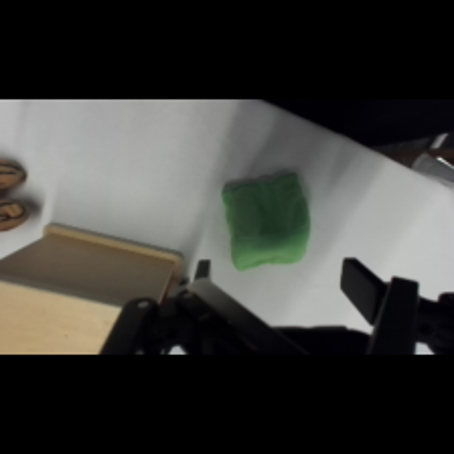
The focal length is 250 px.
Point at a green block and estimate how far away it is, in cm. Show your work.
Position in the image: (268, 221)
Endpoints: (229, 227), (310, 215)
Span in the image = sqrt((310 - 229)^2 + (227 - 215)^2) = 82 px
Real span: about 7.6 cm
Distance = focal length * real span / span in the image = 250 * 7.6 / 82 = 23.2 cm
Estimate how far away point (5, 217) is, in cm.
22.4
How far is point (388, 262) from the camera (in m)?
0.29
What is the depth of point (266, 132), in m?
0.24
